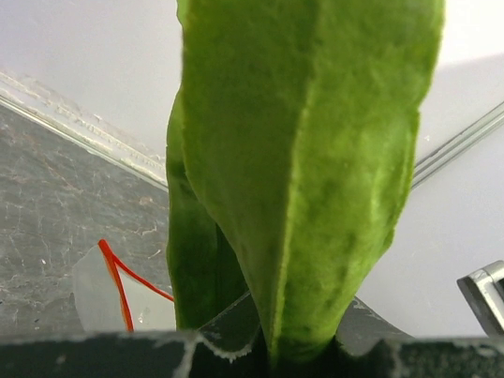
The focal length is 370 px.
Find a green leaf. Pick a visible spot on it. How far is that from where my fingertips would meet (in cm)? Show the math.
Where the fingertips would meet: at (299, 265), depth ≈ 14.9 cm
Green leaf: at (304, 84), depth ≈ 5.4 cm
Forward = object depth - fingertip depth = 5.4 - 14.9 = -9.5 cm
Right of the fingertips ≈ 0.2 cm
Down from the fingertips ≈ -3.9 cm
Total distance = √(forward² + right² + down²) = √((-9.5)² + 0.2² + (-3.9)²) = 10.3 cm
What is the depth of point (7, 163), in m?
0.403
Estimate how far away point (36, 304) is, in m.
0.330
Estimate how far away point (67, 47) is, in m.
0.475
